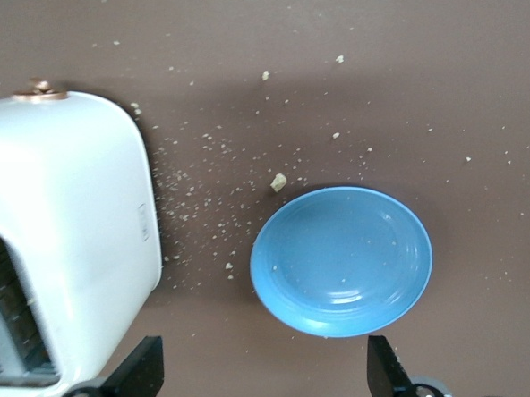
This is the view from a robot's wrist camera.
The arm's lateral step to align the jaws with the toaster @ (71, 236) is 5.3 in left.
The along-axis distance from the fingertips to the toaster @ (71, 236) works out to 2.8 in.
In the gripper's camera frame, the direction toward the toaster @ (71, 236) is up.
